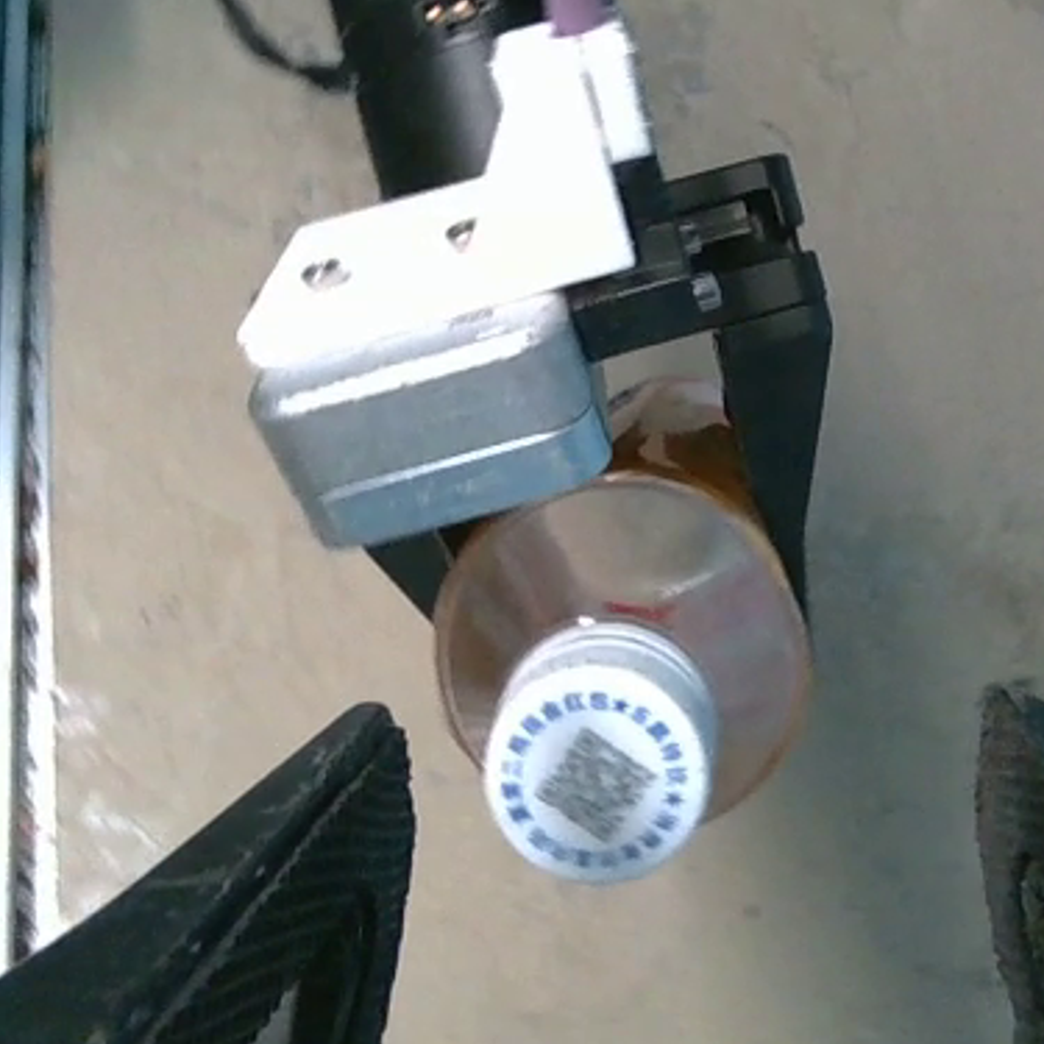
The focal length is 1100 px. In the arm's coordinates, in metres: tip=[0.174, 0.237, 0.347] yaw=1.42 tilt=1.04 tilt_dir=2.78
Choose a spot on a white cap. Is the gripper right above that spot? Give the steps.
White cap: pixel (597, 766)
Spot straight below the gripper: (563, 833)
Offset right in the image ≈ 0.003 m
Offset up in the image ≈ 0.008 m
Image right, in the arm's axes = (cos(yaw), sin(yaw)) = (cos(1.42), sin(1.42)) = (0.150, 0.989)
Image up, in the arm's axes = (-sin(yaw), cos(yaw)) = (-0.989, 0.150)
Move = offset right · image right + offset up · image up = 0.003 · (0.150, 0.989) + 0.008 · (-0.989, 0.150) = (-0.007, 0.004) m
Target = tip + move = (0.174, 0.237) + (-0.007, 0.004) = (0.167, 0.241) m
Distance to move = √((-0.007)² + 0.004²) = 0.008 m
Lined up (within 0.02 m)? 0.008 < 0.02, so yes
